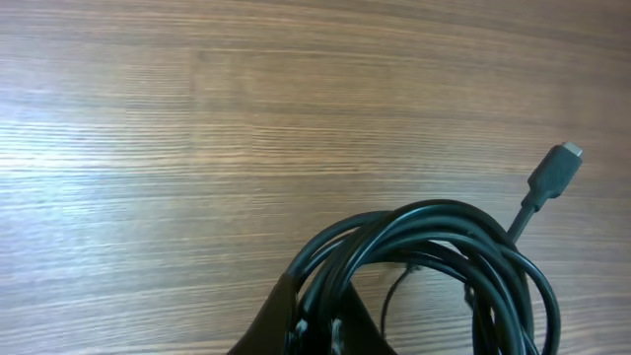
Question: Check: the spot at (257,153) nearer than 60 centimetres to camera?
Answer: Yes

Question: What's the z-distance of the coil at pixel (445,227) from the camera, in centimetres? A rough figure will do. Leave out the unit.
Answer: 11

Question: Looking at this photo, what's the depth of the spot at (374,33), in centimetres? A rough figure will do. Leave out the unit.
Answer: 30

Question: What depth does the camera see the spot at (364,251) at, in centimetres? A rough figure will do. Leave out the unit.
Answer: 10

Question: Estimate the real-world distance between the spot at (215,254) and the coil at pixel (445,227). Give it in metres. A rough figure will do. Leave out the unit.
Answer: 0.18

